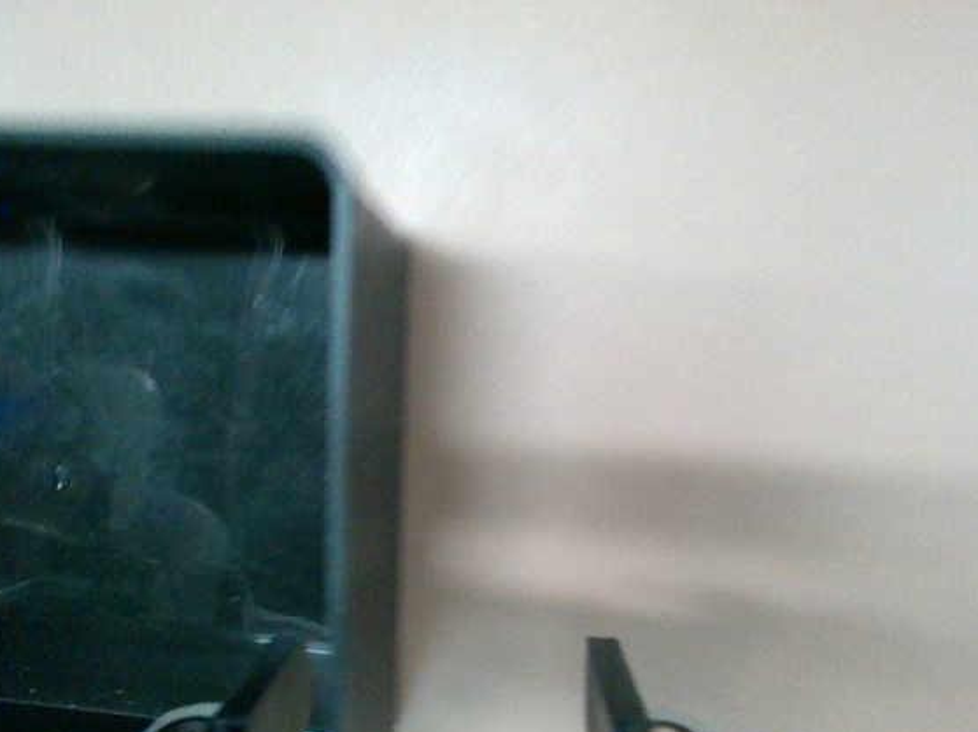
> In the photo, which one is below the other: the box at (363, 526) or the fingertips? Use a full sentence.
In the photo, the fingertips are below the box at (363, 526).
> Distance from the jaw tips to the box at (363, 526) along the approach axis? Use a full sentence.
In the pointing direction, the distance still to close between the jaws and the box at (363, 526) is 4.4 centimetres.
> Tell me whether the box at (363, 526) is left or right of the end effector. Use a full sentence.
Relative to my fingers, the box at (363, 526) is on my left.
